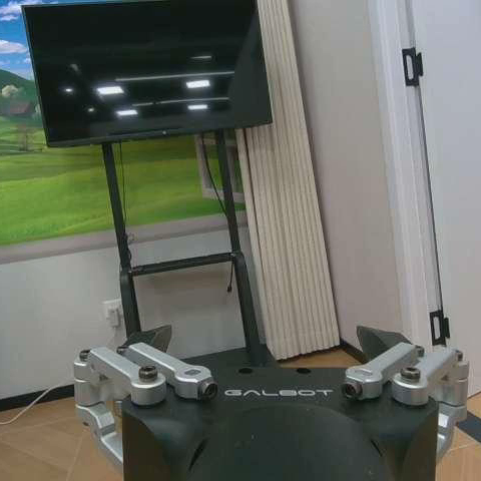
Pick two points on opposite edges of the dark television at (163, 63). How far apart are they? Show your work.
Physical span ~ 95.7 cm
Endpoints: (35, 78), (263, 53)
Apparent span = sqrt((263 - 35)**2 + (78 - 53)**2) = 229 px
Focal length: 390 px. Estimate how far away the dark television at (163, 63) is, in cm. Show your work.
Depth = focal length * physical span / apparent span = 390 * 95.7 / 229 = 163.0 cm
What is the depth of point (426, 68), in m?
1.340
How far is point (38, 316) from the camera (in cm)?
185.8
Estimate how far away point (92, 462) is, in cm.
134.5
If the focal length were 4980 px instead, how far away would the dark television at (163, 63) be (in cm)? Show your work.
Depth = focal length * physical span / apparent span = 4980 * 95.7 / 229 = 2081.2 cm
